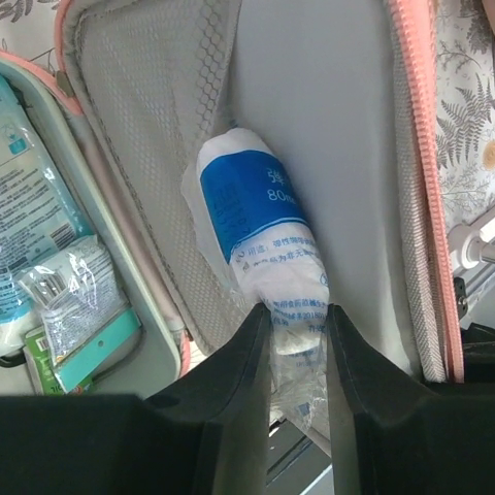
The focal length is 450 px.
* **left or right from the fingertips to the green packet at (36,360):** left
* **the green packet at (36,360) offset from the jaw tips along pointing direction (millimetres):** 54
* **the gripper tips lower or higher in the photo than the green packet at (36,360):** higher
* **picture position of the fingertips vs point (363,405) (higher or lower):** higher
